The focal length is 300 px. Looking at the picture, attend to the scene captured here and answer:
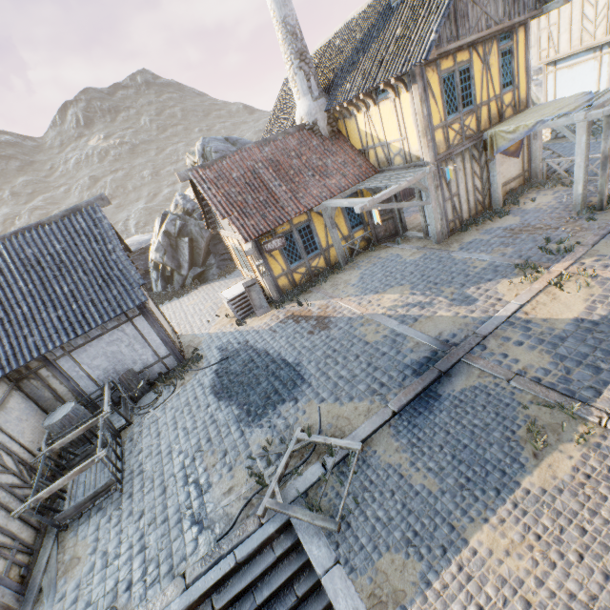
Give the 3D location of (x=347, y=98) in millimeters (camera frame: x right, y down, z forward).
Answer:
(1602, -7796, 11523)

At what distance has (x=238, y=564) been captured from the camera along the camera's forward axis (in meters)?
5.02

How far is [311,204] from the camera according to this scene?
11.9 m

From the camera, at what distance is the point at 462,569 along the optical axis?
3.99 meters

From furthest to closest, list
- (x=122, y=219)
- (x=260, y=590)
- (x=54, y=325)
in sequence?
1. (x=122, y=219)
2. (x=54, y=325)
3. (x=260, y=590)

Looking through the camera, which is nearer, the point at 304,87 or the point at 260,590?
the point at 260,590

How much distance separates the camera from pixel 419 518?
463 cm

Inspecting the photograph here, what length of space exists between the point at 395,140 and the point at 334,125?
3.37 m

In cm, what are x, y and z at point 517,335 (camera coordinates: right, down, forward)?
(473, 69, 681)

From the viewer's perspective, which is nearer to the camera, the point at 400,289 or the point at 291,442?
the point at 291,442

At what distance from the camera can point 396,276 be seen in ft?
36.1

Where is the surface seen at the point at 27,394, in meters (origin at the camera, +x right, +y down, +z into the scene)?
(-8.33, 2.67, 9.14)

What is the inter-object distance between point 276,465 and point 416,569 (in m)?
2.98

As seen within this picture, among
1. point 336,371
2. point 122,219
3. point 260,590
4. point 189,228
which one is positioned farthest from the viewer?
point 122,219

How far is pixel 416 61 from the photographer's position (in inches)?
342

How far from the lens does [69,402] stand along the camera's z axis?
30.6 feet

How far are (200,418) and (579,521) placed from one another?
7811 mm

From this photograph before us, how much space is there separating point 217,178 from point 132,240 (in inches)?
799

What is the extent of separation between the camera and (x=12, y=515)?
6316 millimetres

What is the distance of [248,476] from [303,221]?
9.21 metres

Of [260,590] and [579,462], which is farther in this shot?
[260,590]

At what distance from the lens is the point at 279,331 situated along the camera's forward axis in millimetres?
10789

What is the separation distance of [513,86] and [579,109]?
3437 mm
